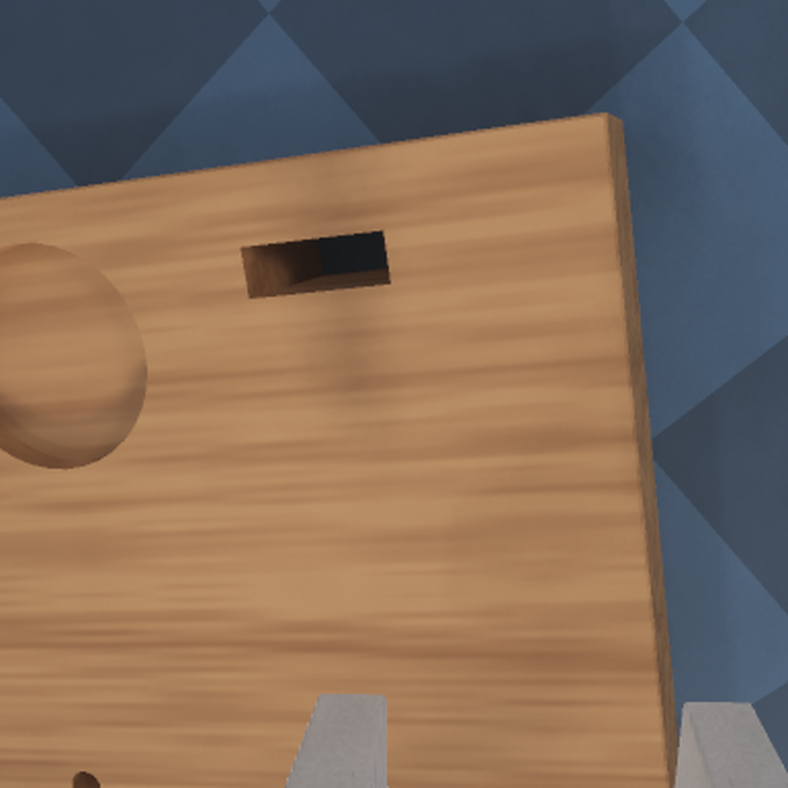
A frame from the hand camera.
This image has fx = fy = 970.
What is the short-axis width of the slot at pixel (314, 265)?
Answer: 0.3 in
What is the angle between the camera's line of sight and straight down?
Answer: 22 deg
